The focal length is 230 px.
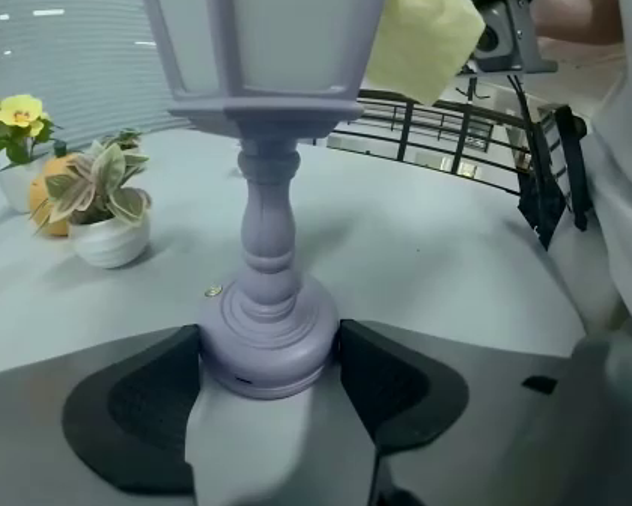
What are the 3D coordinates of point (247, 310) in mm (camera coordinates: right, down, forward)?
(-25, 22, 82)

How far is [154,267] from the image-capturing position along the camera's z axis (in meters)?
0.14

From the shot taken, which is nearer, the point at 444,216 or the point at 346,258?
the point at 346,258

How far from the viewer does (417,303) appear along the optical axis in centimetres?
15.0

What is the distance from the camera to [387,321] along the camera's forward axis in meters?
0.14

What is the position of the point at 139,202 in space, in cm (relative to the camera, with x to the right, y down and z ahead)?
(-10.5, -2.7, 10.8)

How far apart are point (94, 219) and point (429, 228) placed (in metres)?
0.29

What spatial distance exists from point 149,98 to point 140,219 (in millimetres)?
831

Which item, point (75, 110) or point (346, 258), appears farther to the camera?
point (75, 110)

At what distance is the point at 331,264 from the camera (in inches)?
6.78

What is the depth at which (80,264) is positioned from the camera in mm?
125

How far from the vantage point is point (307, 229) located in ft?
0.68

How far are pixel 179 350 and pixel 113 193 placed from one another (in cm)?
10.2

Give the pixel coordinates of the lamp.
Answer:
(271, 5)

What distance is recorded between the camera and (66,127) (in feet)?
1.14

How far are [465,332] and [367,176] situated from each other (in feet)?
0.89

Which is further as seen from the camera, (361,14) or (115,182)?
(115,182)

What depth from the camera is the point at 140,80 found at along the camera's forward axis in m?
0.48
